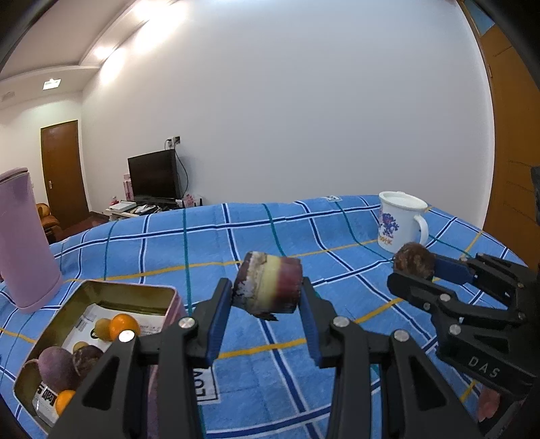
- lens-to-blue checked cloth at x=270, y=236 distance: 35.9 cm.
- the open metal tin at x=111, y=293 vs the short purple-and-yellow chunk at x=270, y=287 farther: The open metal tin.
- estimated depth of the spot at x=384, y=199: 31.2 cm.
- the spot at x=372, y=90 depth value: 89.0 cm.
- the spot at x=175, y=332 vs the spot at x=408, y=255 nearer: The spot at x=175, y=332.
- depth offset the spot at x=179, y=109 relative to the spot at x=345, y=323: 138.6 cm.
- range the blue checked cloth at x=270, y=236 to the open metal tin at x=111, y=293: 26.6 cm.
